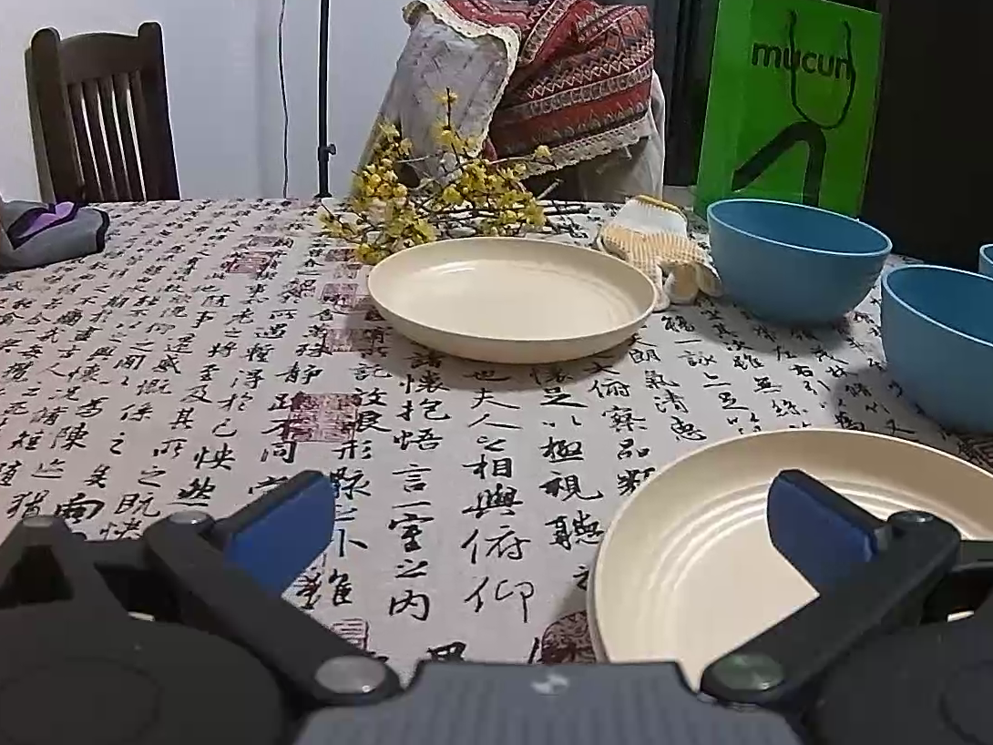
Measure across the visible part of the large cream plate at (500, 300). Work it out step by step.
Real size: about 20.0 cm
Edges: (370, 296), (654, 304)
Size in the image = sqrt((654 - 370)^2 + (304 - 296)^2) = 284 px
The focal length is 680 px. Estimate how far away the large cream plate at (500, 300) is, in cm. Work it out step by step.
Depth = focal length * real size / size in the image = 680 * 20.0 / 284 = 47.9 cm
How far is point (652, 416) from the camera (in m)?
0.377
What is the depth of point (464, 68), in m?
1.099
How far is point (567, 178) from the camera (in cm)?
137.5
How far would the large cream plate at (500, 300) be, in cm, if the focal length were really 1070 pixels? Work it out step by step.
Depth = focal length * real size / size in the image = 1070 * 20.0 / 284 = 75.4 cm
